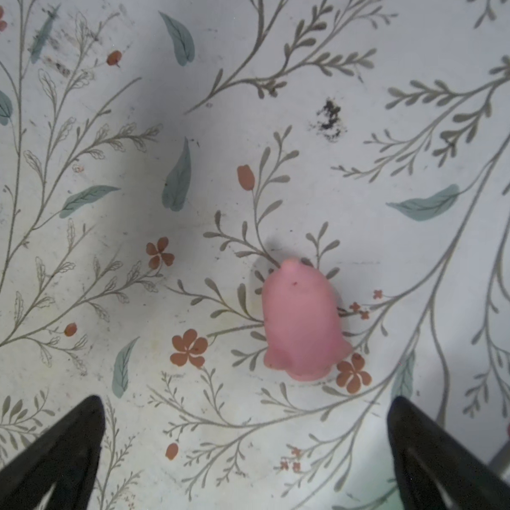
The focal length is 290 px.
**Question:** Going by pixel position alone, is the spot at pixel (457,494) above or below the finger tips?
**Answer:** below

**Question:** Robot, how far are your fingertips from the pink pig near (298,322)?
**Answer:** 3.4 cm

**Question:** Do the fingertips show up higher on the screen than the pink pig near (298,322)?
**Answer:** no

